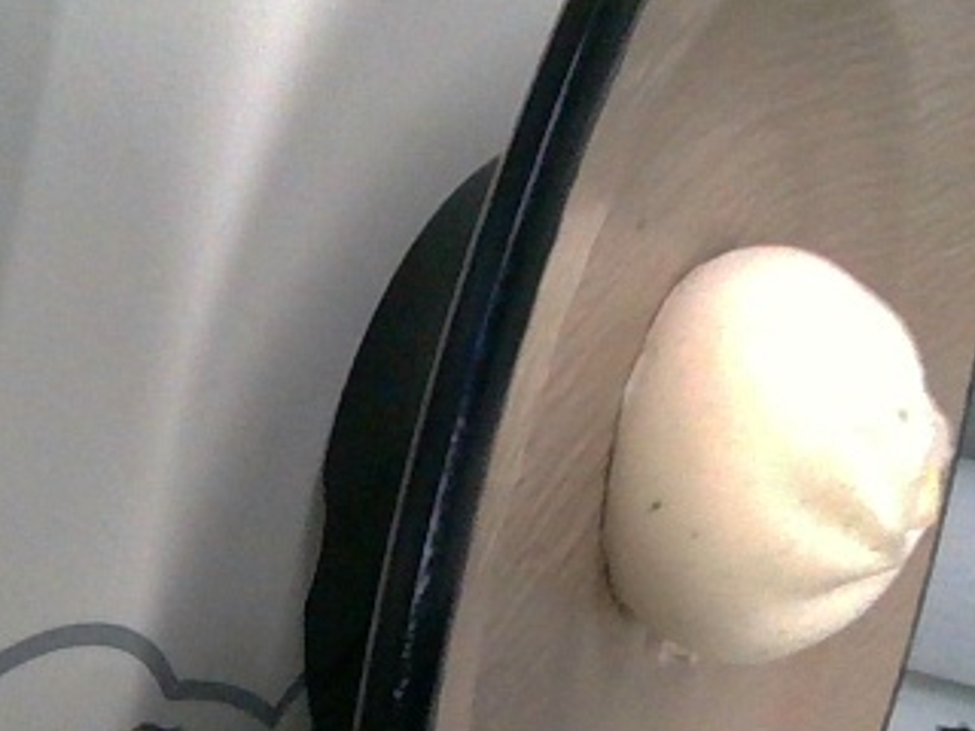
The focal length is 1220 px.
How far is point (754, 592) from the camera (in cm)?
15.3
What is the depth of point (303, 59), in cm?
13.0
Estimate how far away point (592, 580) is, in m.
0.162
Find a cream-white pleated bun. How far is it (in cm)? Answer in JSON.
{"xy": [781, 440], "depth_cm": 14.8}
